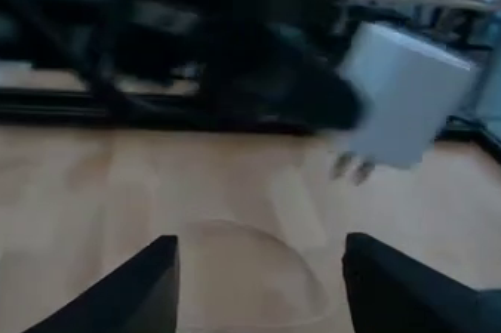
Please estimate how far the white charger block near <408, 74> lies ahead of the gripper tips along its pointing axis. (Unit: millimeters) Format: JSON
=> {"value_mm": 68}
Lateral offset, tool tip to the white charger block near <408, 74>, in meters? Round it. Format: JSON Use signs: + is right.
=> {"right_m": 0.05}
